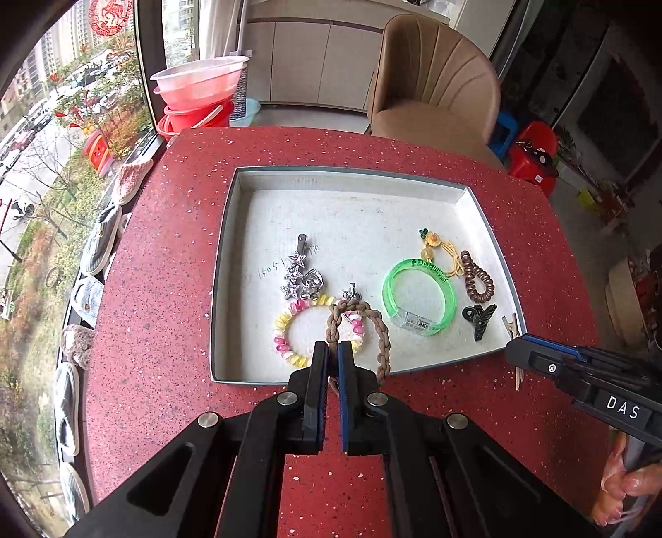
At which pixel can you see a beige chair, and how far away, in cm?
[429, 96], 78.0 cm

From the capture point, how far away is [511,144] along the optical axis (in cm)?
126.1

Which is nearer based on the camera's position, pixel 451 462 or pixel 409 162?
pixel 451 462

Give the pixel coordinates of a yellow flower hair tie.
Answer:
[434, 244]

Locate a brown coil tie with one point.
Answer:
[478, 277]

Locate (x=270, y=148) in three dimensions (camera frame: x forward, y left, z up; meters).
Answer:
(0.317, 0.089, 0.190)

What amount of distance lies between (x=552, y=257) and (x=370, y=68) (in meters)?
1.391

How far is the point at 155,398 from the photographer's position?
162 mm

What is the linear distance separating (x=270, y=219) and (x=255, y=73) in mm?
1442

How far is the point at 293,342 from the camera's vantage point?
20.4 cm

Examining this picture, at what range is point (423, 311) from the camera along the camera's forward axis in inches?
9.30

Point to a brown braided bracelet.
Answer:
[382, 331]

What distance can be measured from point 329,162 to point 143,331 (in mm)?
298

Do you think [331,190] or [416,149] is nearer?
[331,190]

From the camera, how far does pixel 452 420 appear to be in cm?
6.5

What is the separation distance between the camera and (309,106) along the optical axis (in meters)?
1.369

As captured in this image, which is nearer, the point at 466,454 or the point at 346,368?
the point at 466,454

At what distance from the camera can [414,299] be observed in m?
0.240

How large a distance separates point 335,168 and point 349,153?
0.100m

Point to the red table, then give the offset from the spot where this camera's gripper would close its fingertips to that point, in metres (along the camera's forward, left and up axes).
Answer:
[165, 290], offset (0.075, 0.161, 0.028)

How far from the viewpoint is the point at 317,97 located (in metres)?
1.256

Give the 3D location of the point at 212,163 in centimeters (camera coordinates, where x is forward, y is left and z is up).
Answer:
(28.8, 16.3, 16.0)

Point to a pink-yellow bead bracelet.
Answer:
[289,344]
